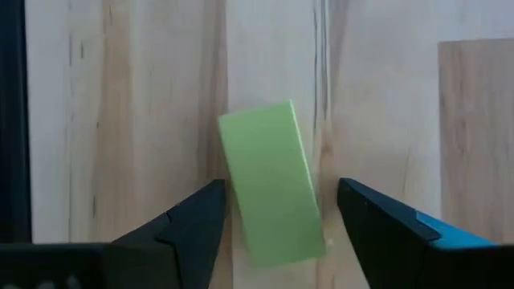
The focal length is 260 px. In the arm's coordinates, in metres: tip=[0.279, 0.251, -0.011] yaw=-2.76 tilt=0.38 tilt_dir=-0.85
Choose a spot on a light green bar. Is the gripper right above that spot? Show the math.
Light green bar: at (273, 197)
Where the gripper would land: (287, 189)
Error right in the image ≈ -0.004 m
Error up in the image ≈ 0.001 m
Image right, in the arm's axes = (cos(yaw), sin(yaw)) = (cos(-2.76), sin(-2.76)) = (-0.928, -0.372)
Image up, in the arm's axes = (-sin(yaw), cos(yaw)) = (0.372, -0.928)
Move = error right × image right + error up × image up = -0.004 × (-0.928, -0.372) + 0.001 × (0.372, -0.928) = (0.004, 0.001) m
Goal = tip + move = (0.279, 0.251) + (0.004, 0.001) = (0.283, 0.252) m
Distance to move = √(0.004² + 0.001²) = 0.004 m
Lined up (within 0.02 m)? 0.004 < 0.02, so yes
